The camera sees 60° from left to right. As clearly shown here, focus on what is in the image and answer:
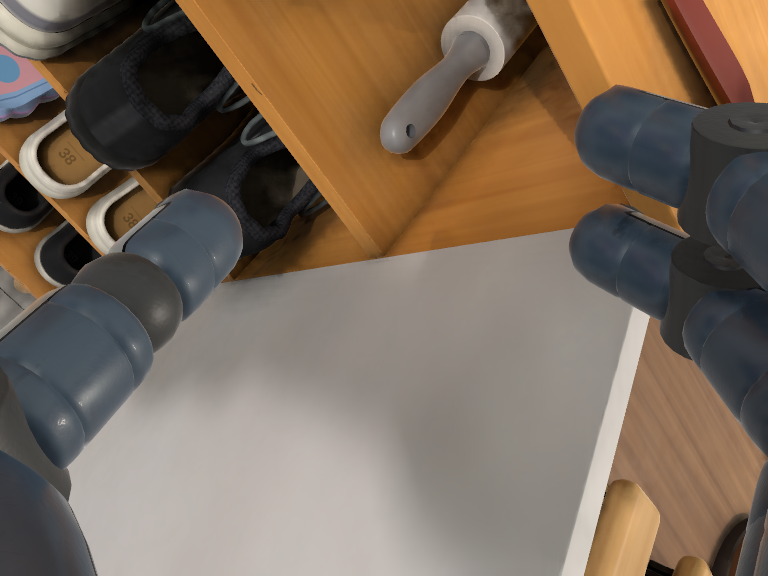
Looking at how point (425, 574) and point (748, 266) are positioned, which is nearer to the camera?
point (748, 266)

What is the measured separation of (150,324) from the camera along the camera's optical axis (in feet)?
0.345

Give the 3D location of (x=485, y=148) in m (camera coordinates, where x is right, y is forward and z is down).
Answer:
(0.075, 0.494, -0.104)

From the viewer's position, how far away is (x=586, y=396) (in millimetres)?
273

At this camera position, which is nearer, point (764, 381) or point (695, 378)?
point (764, 381)

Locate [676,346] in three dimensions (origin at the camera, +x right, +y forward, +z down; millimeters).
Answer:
(50, 113, 10)

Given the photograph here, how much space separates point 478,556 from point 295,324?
24.7cm

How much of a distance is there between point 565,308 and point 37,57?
431 mm

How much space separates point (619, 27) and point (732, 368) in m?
0.198

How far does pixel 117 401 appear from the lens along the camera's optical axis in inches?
3.86

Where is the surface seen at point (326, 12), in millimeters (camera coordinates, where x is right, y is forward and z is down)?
(-37, 432, -179)

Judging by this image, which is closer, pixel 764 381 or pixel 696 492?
pixel 764 381

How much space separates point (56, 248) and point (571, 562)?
847 mm

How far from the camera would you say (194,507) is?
424mm

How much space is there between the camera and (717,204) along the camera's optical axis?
9.0 cm

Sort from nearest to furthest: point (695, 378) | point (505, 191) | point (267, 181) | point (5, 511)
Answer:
1. point (5, 511)
2. point (505, 191)
3. point (695, 378)
4. point (267, 181)

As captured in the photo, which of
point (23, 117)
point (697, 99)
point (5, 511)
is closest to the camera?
point (5, 511)

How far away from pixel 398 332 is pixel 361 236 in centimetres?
9.0

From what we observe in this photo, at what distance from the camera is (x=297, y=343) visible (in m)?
0.457

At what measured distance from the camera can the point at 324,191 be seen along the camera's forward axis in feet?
1.423

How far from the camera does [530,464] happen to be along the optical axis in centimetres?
27.2

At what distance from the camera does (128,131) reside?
1.552ft

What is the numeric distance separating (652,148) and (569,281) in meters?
0.222
